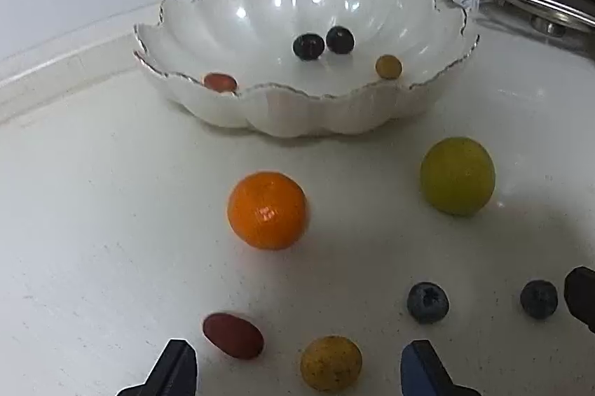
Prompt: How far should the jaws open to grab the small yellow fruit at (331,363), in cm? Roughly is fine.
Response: 3

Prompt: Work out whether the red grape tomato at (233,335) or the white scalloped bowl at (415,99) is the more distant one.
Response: white scalloped bowl

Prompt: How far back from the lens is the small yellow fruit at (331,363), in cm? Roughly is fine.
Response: 18

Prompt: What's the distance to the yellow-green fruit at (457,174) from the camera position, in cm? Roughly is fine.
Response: 24

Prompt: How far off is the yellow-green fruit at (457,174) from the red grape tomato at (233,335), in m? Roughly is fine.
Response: 0.15

